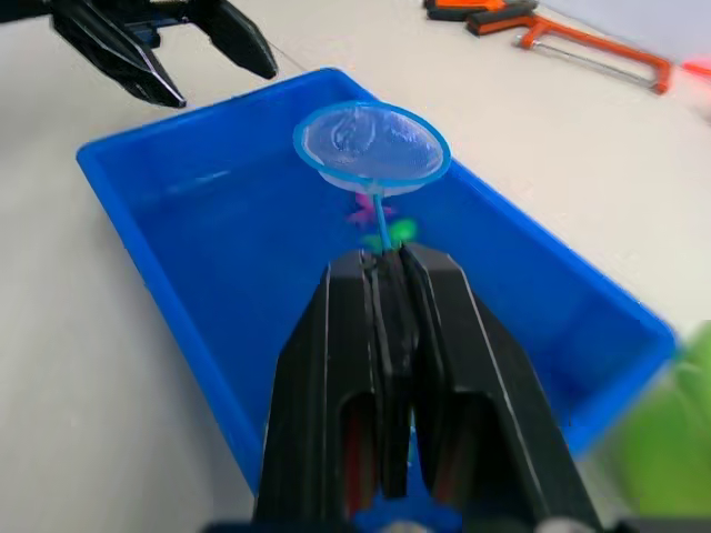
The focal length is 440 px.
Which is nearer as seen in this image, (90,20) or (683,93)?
(90,20)

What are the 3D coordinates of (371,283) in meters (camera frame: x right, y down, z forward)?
(0.003, 0.003, 0.074)

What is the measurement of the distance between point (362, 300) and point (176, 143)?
0.864 feet

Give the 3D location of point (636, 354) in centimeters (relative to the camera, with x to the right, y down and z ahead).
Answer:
(12.9, 4.2, 19.8)

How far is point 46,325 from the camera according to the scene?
0.873ft

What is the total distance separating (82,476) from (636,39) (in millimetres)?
728

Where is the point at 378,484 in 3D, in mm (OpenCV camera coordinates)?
(4, 35, 68)

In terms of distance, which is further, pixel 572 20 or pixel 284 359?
pixel 572 20

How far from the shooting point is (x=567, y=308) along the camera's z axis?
22.0cm

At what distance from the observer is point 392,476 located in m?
0.069

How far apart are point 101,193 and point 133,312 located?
0.079 m

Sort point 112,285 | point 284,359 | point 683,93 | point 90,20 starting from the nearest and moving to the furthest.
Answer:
point 284,359 → point 90,20 → point 112,285 → point 683,93

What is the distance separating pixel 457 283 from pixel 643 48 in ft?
2.189

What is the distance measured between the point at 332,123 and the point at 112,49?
0.354 ft

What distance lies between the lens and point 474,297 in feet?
0.227

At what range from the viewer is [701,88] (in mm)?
510

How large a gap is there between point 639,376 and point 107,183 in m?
0.274

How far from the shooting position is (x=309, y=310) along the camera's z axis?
0.069m

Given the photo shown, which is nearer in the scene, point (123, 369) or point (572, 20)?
point (123, 369)

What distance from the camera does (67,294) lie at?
27.9 centimetres

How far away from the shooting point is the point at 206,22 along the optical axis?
0.867 feet

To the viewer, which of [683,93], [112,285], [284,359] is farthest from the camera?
[683,93]

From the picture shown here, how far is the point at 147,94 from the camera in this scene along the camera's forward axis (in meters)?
0.230
